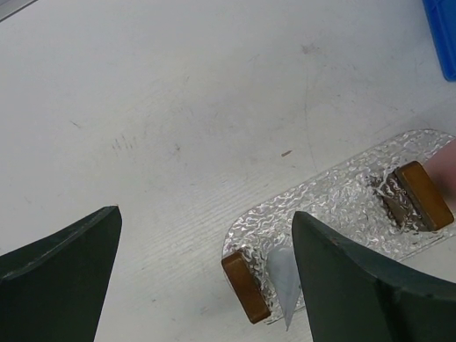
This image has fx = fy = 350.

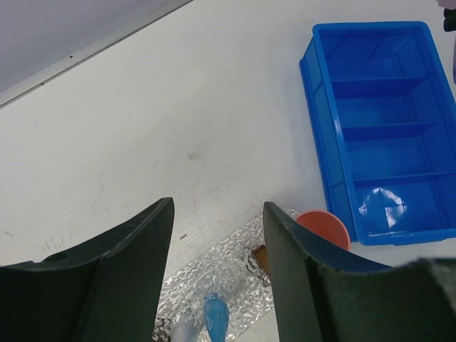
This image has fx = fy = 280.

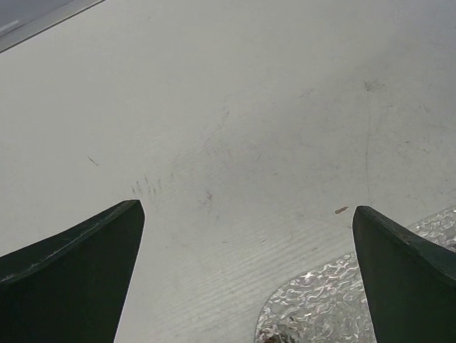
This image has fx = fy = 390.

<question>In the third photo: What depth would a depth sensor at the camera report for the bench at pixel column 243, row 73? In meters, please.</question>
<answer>0.414 m</answer>
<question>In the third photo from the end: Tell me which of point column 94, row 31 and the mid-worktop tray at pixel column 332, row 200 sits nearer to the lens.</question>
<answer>the mid-worktop tray at pixel column 332, row 200</answer>
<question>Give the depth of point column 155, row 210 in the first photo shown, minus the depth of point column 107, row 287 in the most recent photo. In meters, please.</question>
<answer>0.270 m</answer>
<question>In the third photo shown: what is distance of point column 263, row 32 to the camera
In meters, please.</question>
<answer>0.424 m</answer>
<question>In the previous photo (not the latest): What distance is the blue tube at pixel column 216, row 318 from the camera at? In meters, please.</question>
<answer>0.284 m</answer>
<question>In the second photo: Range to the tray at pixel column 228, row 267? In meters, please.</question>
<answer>0.415 m</answer>
